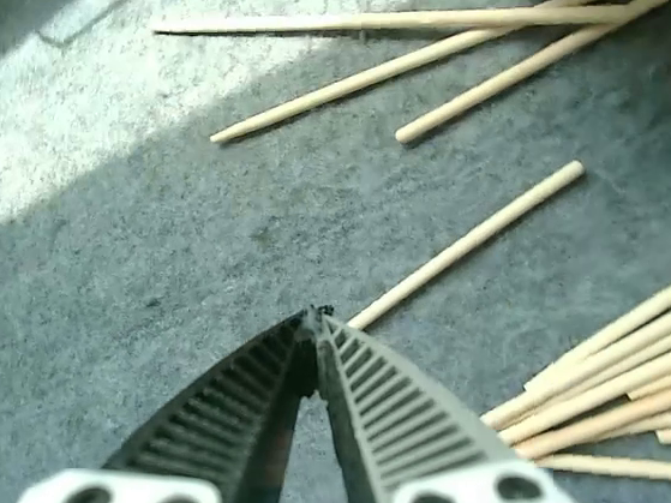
Q1. how far is it point (201, 469) to point (405, 234)
Answer in inches. Return JSON.
A1. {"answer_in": 5.5}

Q2. what is the distance from camera to point (223, 6) minus the distance to point (412, 132)
Answer in inches. Return JSON.
A2. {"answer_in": 1.3}

Q3. depth of the lone stick at (474, 244)
Answer in inches. Return JSON.
A3. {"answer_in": 7.8}

